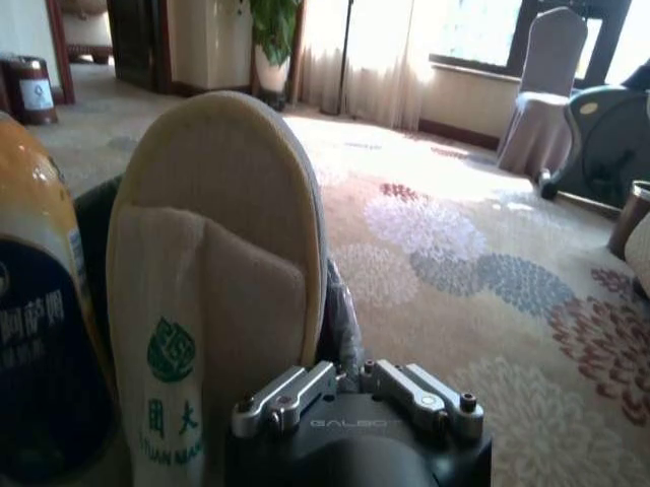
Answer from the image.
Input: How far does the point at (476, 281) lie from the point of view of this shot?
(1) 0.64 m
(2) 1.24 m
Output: 2
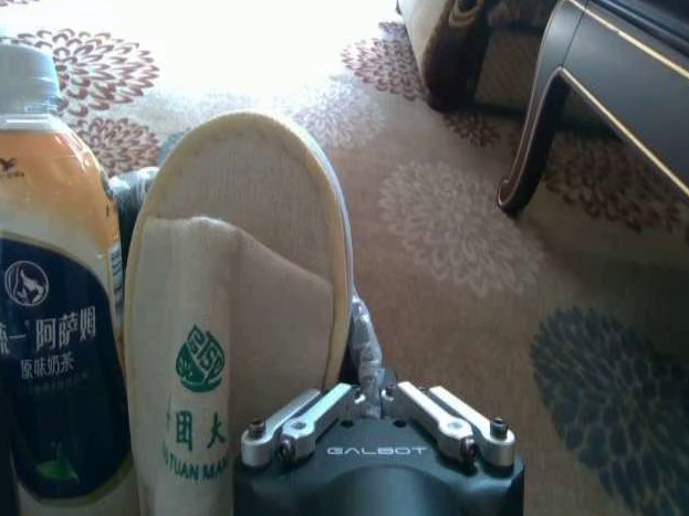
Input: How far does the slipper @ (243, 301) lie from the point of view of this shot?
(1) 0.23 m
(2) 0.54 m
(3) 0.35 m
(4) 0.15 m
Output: 4
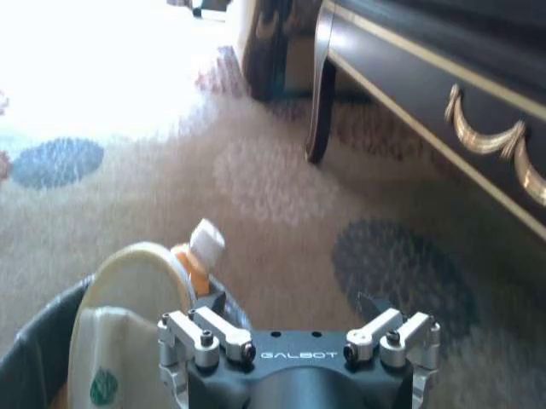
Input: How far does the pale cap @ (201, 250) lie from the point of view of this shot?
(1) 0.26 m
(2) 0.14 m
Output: 1
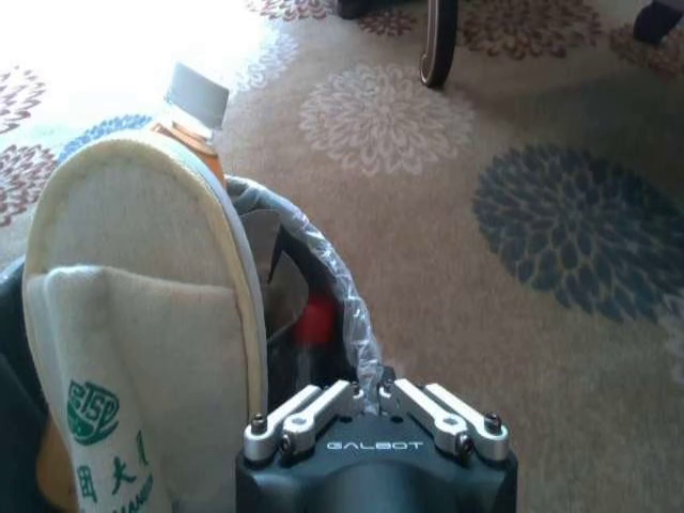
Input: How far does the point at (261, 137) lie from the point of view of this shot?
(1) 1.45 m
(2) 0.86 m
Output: 2
